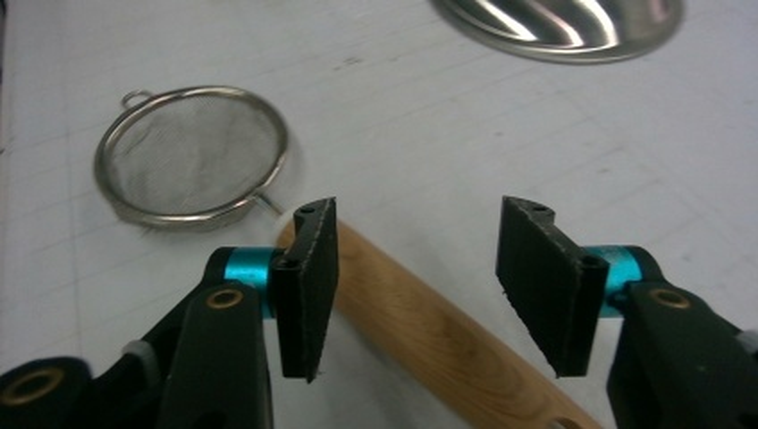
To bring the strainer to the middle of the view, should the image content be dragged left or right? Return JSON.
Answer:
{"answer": "right"}
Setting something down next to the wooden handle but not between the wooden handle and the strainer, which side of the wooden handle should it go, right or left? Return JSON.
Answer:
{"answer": "right"}
